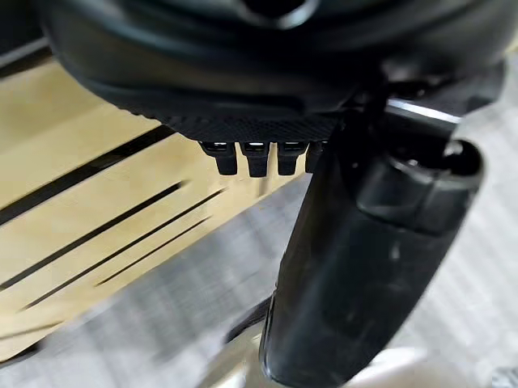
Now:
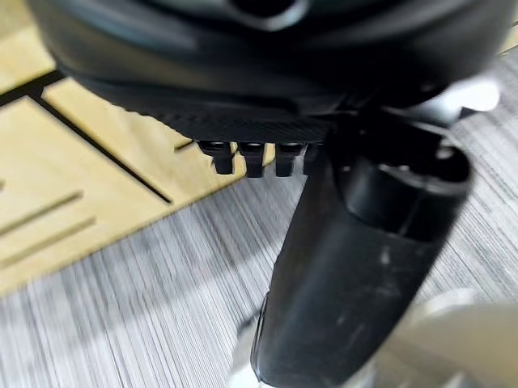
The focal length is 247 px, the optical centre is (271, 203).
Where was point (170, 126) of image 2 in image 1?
on the gripper
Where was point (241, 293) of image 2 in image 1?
hidden
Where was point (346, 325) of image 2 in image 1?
on the gripper
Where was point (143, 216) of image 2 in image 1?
[226, 219]
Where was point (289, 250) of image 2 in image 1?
on the gripper
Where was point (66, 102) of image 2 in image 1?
hidden
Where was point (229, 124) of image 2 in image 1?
on the gripper
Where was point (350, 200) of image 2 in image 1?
on the gripper
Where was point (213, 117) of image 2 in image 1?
on the gripper
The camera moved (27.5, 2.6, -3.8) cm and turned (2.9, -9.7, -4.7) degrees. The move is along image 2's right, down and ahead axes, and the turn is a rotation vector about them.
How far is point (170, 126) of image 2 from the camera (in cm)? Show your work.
Same point in image 1: it moves with the camera, so can't triangulate
Depth ≈ 7.6 cm
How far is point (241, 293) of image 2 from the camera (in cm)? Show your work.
Same point in image 1: hidden, so can't triangulate
Depth ≈ 59.1 cm
